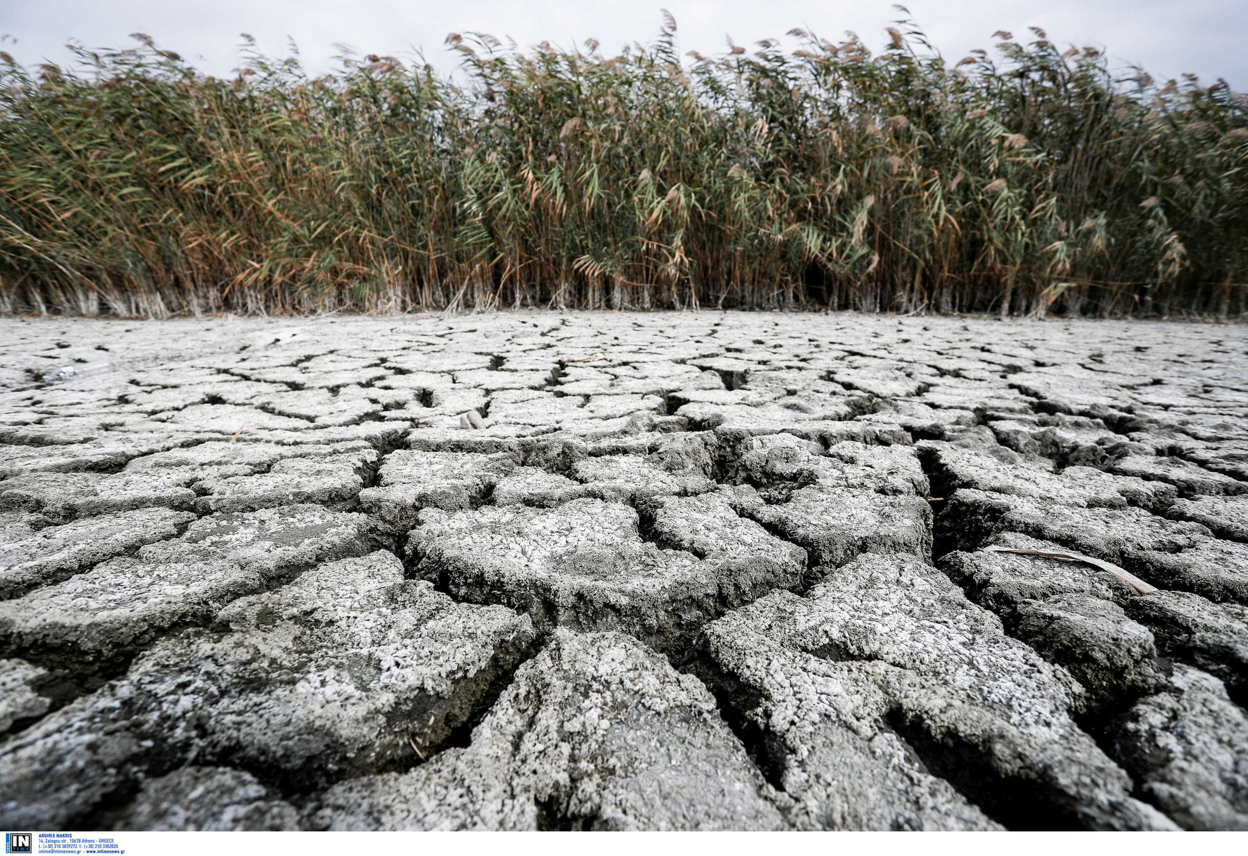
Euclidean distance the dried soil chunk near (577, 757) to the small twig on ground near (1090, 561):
46 cm.
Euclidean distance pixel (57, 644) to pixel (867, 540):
60 cm.
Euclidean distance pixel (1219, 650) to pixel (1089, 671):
9 cm.
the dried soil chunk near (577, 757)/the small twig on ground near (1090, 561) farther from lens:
The small twig on ground.
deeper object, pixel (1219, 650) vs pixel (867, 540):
Pixel (867, 540).
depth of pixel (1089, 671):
45 cm.
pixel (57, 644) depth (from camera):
46 cm.
